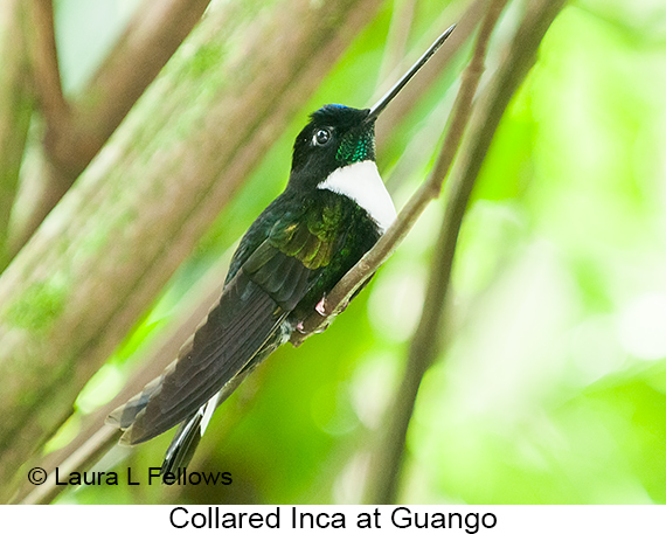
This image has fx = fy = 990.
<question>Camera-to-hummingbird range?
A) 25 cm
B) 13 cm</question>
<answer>A) 25 cm</answer>
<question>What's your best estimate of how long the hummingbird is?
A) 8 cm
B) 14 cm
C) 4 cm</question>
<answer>B) 14 cm</answer>
